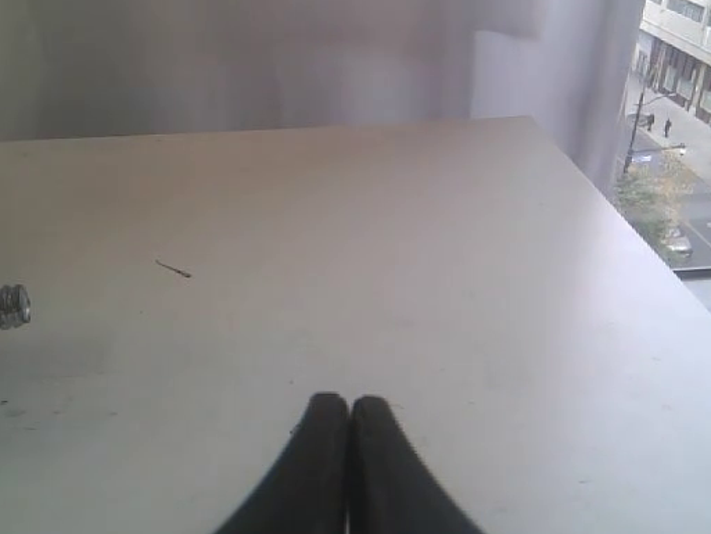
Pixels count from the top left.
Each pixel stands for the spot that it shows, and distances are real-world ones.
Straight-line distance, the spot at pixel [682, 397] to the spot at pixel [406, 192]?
29.0 cm.
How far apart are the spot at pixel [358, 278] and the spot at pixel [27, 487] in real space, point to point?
23.6 cm.
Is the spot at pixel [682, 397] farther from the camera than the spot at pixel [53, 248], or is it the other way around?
The spot at pixel [53, 248].
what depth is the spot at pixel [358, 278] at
47.4 cm.
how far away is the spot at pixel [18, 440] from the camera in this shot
35.3 cm.
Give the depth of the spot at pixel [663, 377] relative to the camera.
37.7 cm.
